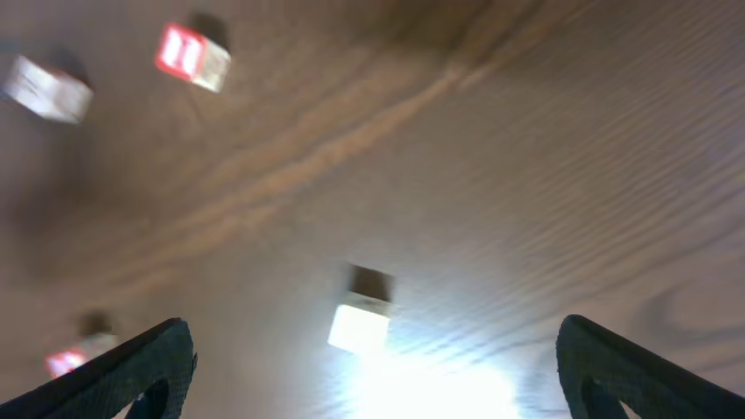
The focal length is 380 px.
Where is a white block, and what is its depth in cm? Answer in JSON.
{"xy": [357, 335], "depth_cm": 24.4}
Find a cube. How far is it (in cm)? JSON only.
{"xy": [192, 58], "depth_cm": 24.7}
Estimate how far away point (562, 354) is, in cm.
9.1
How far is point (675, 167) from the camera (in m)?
0.234
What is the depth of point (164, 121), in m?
0.288
